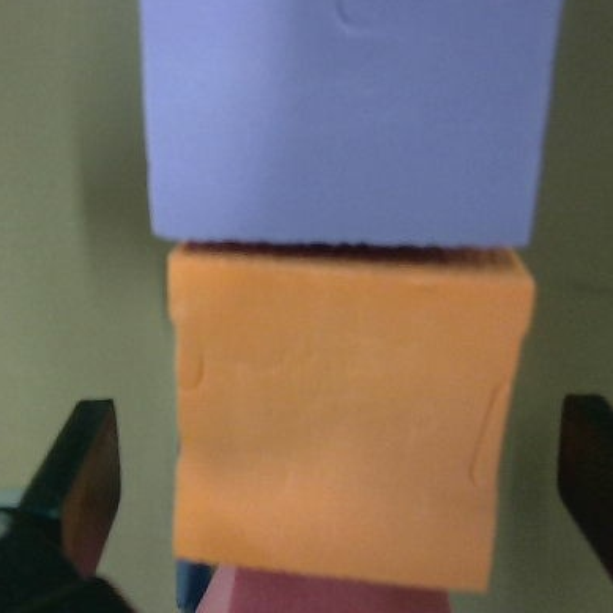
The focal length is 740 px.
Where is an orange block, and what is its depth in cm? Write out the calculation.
Position in the image: (347, 372)
Edge pixels: (179, 415), (505, 421)
Size in the image = √((505 − 179)² + (421 − 415)²) = 326 px
Physical size ≈ 5.4 cm
Distance = focal length × physical size ÷ size in the image = 740 × 5.4 ÷ 326 = 12.3 cm
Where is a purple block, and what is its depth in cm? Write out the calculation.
Position in the image: (352, 13)
Edge pixels: (144, 51), (553, 51)
Size in the image = 553 − 144 = 409 px
Physical size ≈ 5.6 cm
Distance = focal length × physical size ÷ size in the image = 740 × 5.6 ÷ 409 = 10.1 cm
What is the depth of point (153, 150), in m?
0.108
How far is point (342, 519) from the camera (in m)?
0.128
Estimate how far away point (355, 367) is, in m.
0.119
